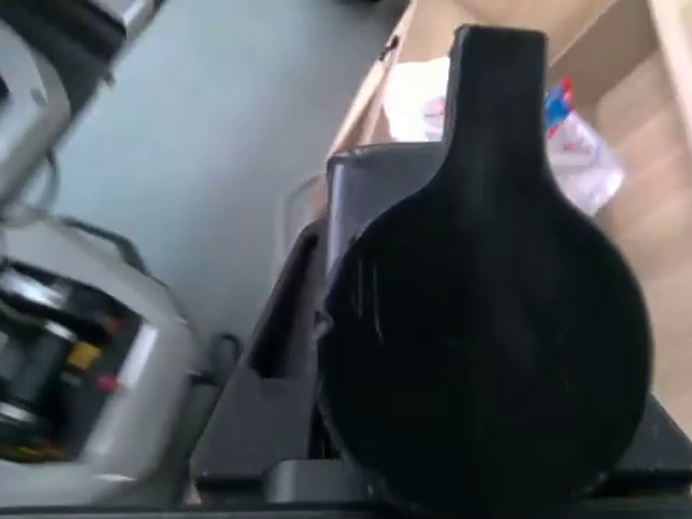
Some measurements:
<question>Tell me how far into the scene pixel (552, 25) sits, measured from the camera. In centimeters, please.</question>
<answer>91.3 cm</answer>
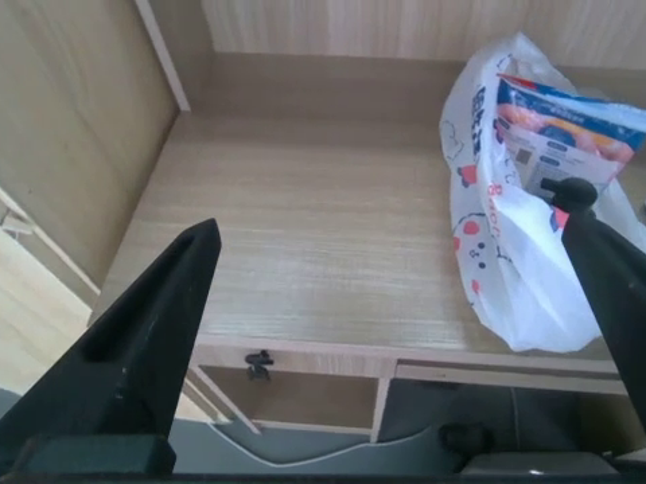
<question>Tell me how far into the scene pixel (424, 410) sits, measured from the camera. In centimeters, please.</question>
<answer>101.7 cm</answer>
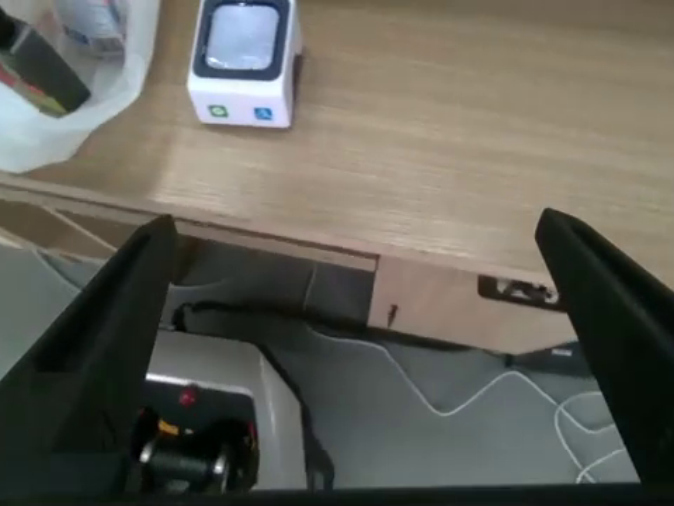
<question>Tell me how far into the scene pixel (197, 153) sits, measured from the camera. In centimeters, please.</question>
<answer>42.9 cm</answer>
